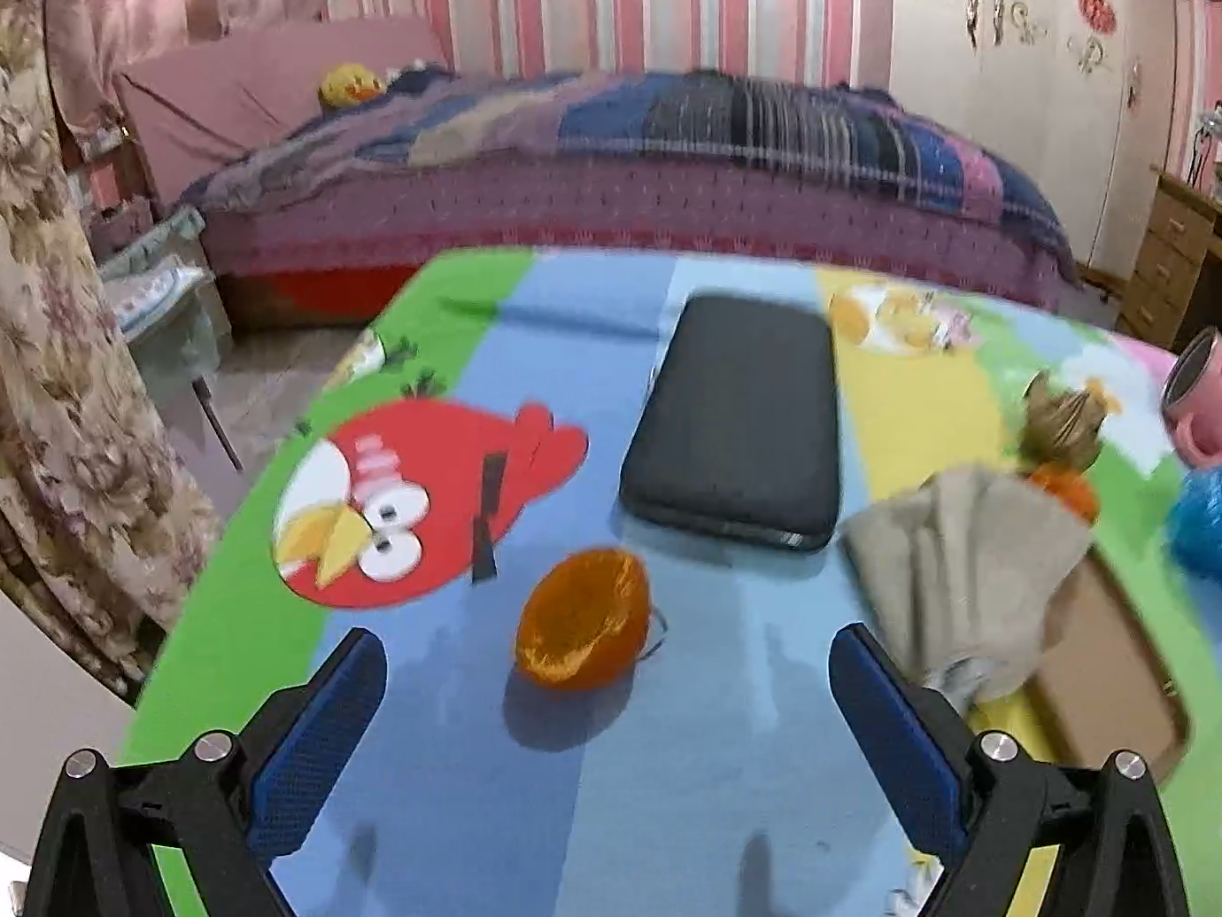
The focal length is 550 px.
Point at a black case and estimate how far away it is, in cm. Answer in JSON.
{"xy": [735, 450], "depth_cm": 20.2}
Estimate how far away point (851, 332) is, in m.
0.281
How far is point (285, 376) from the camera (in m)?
1.245
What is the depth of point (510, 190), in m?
0.945
